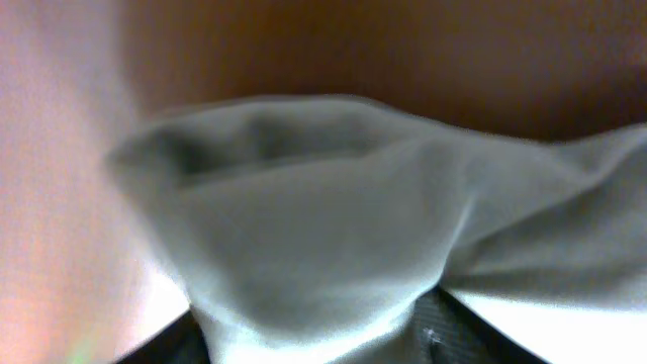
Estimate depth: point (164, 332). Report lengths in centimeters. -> 6.4 cm.
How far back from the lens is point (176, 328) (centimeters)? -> 6.5 cm.
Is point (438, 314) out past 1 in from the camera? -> Yes.
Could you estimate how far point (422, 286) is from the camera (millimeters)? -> 94 mm.
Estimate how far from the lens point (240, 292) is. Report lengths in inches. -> 3.5 in.
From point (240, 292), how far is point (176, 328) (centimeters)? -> 2.5 cm.
